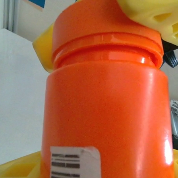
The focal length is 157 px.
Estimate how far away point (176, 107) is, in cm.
66.3
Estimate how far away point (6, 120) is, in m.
0.351
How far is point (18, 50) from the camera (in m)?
0.555
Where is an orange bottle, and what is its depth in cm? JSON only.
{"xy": [108, 119], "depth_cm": 5.0}
